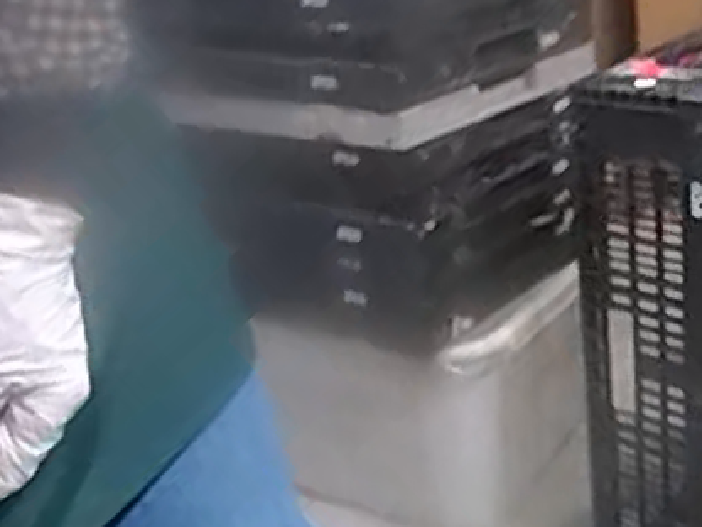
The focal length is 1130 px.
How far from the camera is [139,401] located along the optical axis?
55.9cm

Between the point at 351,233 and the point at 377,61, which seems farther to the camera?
the point at 351,233

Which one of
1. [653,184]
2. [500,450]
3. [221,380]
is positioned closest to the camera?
[221,380]

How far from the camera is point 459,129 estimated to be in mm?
1195

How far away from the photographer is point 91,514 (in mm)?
536

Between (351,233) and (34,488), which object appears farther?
(351,233)

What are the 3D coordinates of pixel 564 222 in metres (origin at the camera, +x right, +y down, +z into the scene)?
(0.272, -0.053, 1.423)

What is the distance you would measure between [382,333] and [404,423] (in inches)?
7.07

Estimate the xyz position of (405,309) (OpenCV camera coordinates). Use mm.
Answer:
(62, 52, 1260)

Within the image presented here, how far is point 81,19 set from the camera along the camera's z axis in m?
0.437

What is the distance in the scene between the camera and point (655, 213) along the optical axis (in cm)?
107.8

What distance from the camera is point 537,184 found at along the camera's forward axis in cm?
135.9

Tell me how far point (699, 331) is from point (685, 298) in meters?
0.037

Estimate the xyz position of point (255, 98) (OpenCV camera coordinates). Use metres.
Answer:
(-0.102, -0.177, 1.221)

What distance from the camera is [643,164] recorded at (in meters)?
1.064

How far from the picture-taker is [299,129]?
3.995 ft

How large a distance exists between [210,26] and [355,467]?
22.00 inches

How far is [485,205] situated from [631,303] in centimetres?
21.4

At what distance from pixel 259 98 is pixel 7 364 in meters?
0.804

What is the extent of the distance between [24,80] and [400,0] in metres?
0.720

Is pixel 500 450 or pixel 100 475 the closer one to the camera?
pixel 100 475

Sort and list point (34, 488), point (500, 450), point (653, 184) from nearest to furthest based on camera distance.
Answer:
point (34, 488) → point (653, 184) → point (500, 450)

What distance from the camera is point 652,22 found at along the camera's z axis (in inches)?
104.38
